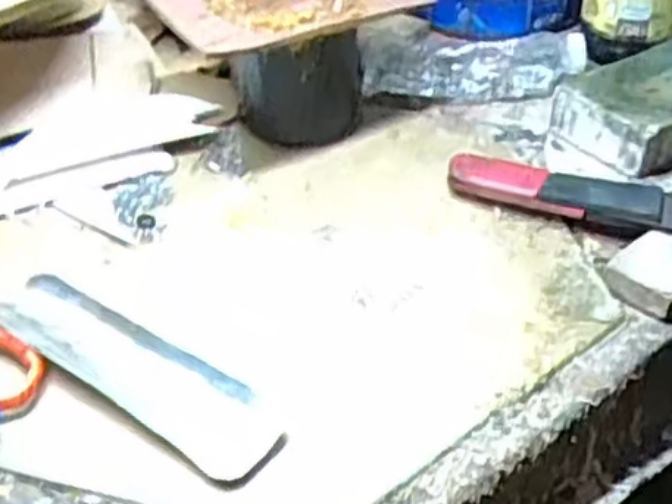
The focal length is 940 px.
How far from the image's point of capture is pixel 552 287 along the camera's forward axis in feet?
1.86

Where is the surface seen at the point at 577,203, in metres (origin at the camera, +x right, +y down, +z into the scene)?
(0.158, -0.032, 0.608)

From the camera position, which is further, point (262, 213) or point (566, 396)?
point (262, 213)

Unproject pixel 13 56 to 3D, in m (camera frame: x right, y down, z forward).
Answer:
(-0.237, -0.144, 0.710)

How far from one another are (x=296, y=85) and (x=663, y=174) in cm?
27.2

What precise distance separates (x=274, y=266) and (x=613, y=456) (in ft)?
0.77

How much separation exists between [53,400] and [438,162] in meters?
0.31

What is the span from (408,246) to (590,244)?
4.71 inches

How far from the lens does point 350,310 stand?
1.809ft

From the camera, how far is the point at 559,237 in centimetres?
60.7

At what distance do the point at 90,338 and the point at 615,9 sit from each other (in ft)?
1.64

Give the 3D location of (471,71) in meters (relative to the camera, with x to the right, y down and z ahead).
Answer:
(0.110, -0.146, 0.760)

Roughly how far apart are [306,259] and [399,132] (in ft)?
0.57

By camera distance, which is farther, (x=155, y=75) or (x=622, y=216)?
(x=155, y=75)

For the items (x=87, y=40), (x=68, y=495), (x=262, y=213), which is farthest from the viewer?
(x=87, y=40)

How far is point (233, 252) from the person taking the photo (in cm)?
60.7

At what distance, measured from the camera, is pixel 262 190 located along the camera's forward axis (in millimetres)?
655

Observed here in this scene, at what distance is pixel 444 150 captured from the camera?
0.69 m

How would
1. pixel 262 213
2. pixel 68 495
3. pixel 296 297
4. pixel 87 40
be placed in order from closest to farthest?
1. pixel 68 495
2. pixel 296 297
3. pixel 262 213
4. pixel 87 40

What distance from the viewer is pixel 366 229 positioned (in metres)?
0.62

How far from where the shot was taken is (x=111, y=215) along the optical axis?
640 mm

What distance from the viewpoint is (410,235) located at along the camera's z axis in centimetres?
61.3
